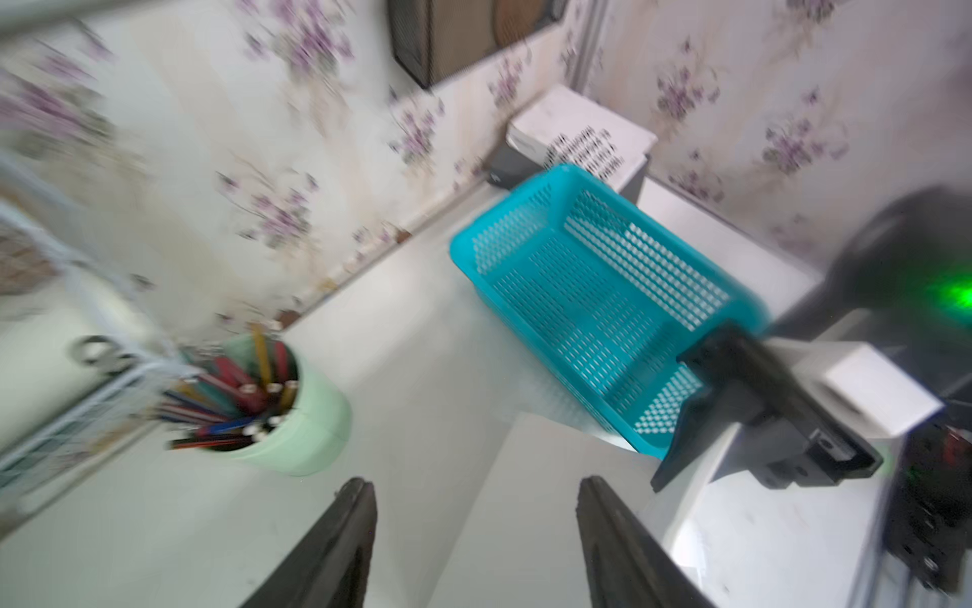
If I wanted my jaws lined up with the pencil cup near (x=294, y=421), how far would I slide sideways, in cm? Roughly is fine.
left: 16 cm

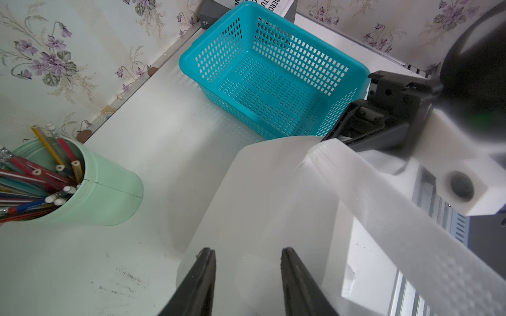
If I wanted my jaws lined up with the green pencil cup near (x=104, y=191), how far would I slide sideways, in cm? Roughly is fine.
left: 21 cm

